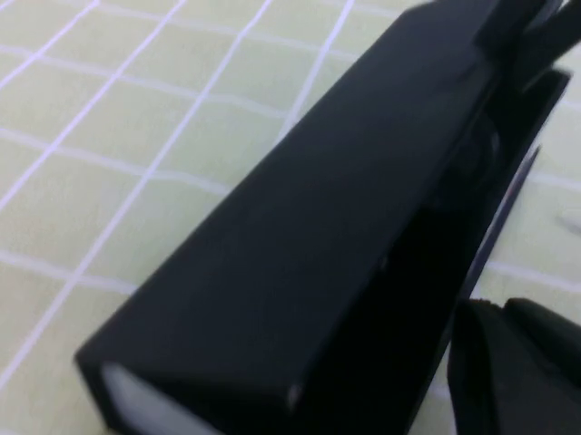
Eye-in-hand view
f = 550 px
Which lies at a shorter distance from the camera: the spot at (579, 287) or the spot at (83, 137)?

Pretty sure it's the spot at (579, 287).

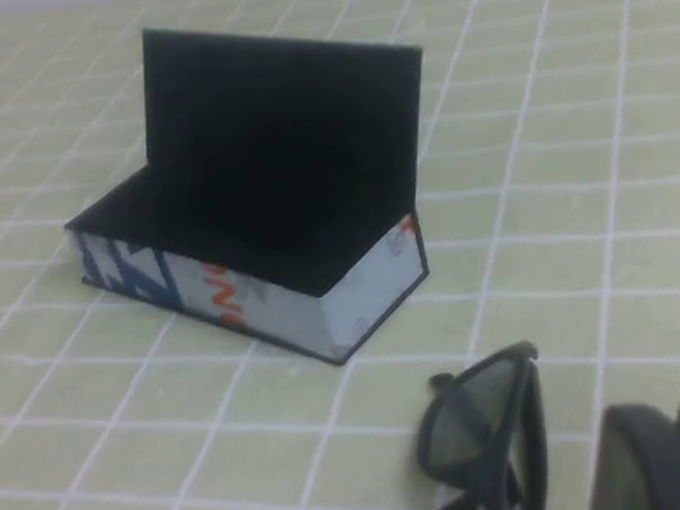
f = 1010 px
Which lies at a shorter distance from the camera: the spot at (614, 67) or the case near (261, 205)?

Pretty sure it's the case near (261, 205).

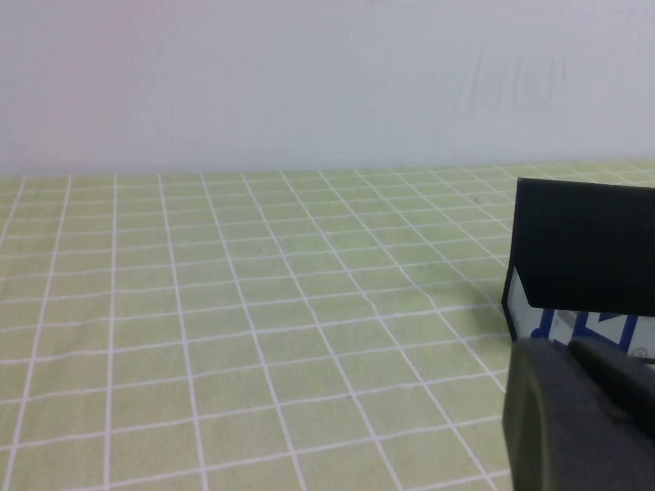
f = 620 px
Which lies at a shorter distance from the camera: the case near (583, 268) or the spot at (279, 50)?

Pretty sure it's the case near (583, 268).

